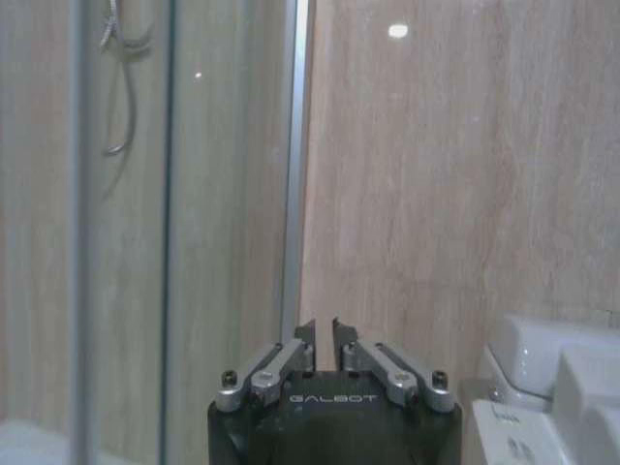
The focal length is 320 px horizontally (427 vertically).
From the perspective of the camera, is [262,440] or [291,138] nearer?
[262,440]

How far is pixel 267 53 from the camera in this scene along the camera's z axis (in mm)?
657

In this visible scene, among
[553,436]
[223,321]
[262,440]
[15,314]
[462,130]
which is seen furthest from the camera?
[15,314]

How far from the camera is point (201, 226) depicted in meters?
0.73

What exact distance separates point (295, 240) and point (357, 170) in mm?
175

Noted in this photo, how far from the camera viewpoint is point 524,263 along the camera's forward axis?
0.58m

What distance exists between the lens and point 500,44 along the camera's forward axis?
1.963ft

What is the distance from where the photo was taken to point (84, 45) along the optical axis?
248 mm

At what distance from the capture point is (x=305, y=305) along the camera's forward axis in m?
0.70

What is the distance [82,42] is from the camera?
0.25m

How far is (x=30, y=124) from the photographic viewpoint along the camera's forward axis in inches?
33.77

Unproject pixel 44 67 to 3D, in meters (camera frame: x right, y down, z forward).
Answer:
(-0.714, -0.341, 0.839)

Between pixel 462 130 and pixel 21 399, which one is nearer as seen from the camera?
pixel 462 130

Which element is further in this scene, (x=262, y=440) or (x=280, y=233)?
(x=280, y=233)

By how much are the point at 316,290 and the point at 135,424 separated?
0.58 meters

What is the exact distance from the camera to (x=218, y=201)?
721 millimetres

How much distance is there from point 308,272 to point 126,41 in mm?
613

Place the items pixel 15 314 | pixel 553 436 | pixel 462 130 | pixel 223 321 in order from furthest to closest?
pixel 15 314 > pixel 223 321 > pixel 462 130 > pixel 553 436

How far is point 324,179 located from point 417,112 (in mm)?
217

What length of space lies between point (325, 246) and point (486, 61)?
42.0 centimetres

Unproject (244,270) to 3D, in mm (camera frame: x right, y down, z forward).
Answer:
(-149, 55, 699)

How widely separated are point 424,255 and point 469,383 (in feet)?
0.66

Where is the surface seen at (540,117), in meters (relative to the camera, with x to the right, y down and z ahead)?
(0.422, -0.167, 0.577)
